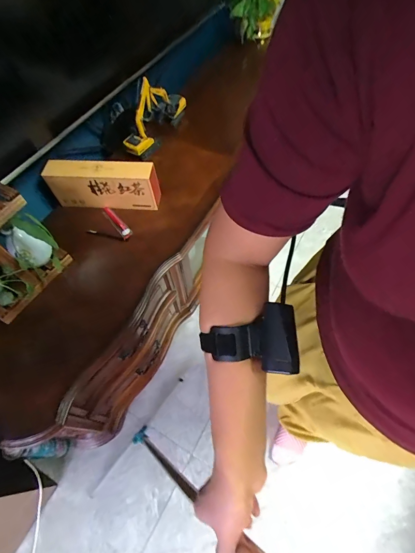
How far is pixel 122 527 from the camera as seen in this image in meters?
0.997

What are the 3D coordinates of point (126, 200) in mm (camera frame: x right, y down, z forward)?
(-262, -247, 958)

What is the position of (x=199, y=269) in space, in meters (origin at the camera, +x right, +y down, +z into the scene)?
(-0.035, -0.029, 1.214)

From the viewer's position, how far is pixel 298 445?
105.1 cm

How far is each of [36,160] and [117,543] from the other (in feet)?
4.085

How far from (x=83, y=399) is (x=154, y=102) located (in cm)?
106.7

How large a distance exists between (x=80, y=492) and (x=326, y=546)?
83.5cm

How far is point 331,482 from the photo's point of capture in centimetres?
101.9

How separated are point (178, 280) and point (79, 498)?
0.840 m

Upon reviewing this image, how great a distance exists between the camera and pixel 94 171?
0.908m

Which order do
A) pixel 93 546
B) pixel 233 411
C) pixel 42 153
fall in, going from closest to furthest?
pixel 233 411, pixel 42 153, pixel 93 546

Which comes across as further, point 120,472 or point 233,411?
point 120,472

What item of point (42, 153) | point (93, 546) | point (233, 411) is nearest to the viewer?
point (233, 411)

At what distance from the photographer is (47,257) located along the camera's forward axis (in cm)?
83.8

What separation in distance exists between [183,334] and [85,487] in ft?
2.077

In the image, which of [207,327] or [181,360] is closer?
[207,327]

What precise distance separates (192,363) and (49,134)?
96.7 centimetres

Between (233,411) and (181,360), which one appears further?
(181,360)

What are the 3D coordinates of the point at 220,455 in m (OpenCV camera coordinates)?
(0.013, 0.179, 0.296)

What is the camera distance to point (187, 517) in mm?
992

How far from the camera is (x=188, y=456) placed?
1.082m

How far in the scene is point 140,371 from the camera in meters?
1.064

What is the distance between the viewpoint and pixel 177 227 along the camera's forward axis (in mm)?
1080
